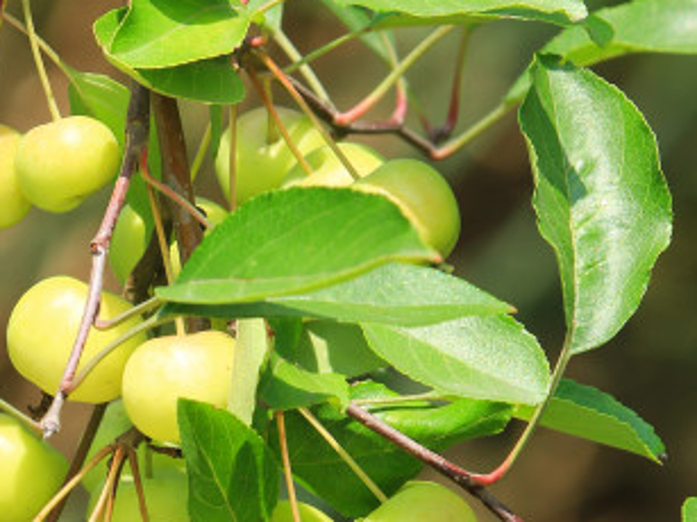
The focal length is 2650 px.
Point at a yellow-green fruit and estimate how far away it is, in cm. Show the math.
Location: (57, 334)
Endpoints: (19, 300), (121, 380)
Size in the image = √((121 − 19)² + (380 − 300)²) = 130 px
Actual size ≈ 2.4 cm
Distance = focal length × actual size / size in the image = 2650 × 2.4 / 130 = 48.9 cm
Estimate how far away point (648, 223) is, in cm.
50.6
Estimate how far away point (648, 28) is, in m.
0.550
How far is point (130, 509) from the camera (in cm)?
50.8
